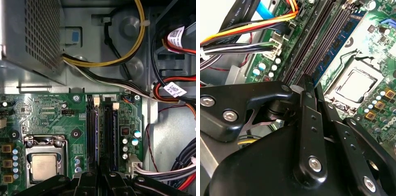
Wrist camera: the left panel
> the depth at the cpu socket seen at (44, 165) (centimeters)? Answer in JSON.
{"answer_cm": 18.5}
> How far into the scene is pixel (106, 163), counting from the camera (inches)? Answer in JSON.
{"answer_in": 5.2}
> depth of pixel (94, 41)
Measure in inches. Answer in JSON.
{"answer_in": 8.0}
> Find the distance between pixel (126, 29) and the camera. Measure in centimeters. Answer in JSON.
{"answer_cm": 20.6}
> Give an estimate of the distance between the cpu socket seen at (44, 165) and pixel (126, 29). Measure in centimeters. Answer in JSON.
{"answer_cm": 19.4}
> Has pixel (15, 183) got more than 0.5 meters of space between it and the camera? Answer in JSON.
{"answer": false}
